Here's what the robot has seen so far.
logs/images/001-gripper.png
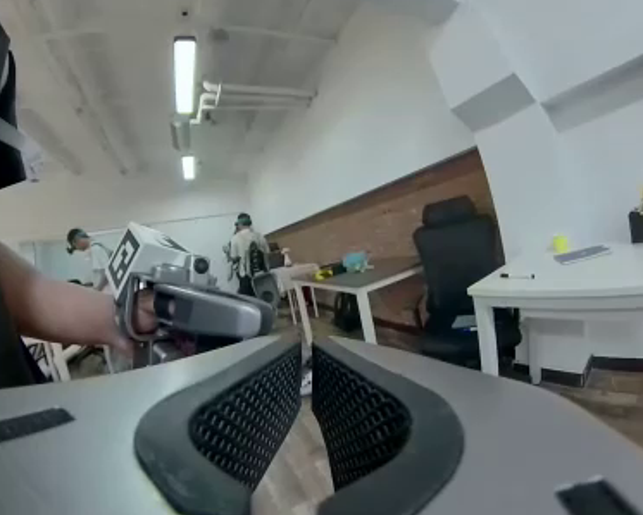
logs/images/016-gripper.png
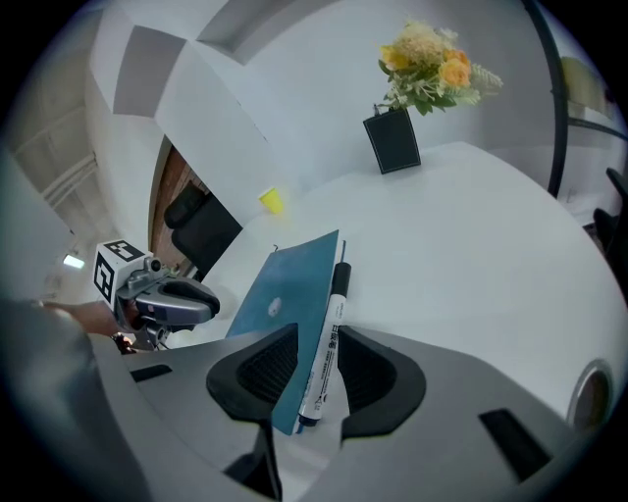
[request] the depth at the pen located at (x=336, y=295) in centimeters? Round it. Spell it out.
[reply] thirteen centimetres
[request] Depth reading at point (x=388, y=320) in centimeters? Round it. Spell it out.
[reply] eleven centimetres
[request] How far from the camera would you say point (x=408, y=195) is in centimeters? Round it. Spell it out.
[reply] twenty centimetres
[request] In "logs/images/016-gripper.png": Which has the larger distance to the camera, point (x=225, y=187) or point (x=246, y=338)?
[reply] point (x=225, y=187)
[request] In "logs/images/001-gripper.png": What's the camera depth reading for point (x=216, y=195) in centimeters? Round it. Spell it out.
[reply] five hundred twelve centimetres
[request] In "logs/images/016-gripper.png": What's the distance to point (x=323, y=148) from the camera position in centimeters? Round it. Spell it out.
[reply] fifty-two centimetres
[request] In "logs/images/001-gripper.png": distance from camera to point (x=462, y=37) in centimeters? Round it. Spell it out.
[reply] ninety-eight centimetres
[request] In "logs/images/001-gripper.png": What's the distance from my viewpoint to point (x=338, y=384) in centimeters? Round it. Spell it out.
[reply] ten centimetres
